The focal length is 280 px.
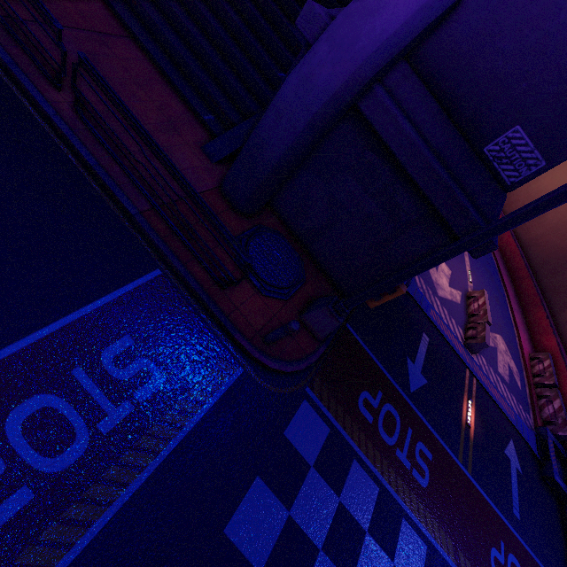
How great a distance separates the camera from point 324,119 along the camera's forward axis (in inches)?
213

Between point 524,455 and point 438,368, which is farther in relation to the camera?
point 524,455

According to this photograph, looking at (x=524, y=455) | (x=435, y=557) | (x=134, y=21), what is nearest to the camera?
(x=435, y=557)

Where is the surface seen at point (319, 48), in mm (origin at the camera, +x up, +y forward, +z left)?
(4129, 4977, -630)

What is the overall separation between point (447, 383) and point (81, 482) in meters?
10.9

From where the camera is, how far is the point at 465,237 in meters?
4.75

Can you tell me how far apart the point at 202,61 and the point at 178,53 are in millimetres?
698

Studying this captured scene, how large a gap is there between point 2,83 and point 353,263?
843 cm

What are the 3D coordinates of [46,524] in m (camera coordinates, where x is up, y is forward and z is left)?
(-2.93, 3.45, 2.89)

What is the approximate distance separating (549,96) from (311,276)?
580 centimetres

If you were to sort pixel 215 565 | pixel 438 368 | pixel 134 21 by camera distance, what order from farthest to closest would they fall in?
pixel 438 368, pixel 134 21, pixel 215 565

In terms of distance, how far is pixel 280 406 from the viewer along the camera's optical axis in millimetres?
5980

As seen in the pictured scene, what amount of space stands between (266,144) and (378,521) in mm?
8521

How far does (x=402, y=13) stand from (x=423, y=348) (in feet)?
31.1

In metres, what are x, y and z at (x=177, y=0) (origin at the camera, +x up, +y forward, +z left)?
(8.63, 8.64, 3.23)

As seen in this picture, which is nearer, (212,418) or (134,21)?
(212,418)

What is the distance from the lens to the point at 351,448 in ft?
21.6

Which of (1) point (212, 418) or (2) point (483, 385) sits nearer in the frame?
(1) point (212, 418)

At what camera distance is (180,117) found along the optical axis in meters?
7.76

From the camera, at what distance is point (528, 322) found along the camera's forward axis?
19.4m

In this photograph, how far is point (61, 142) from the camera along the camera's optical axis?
566 centimetres

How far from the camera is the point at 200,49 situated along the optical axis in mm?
8430

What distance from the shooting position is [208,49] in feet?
27.8
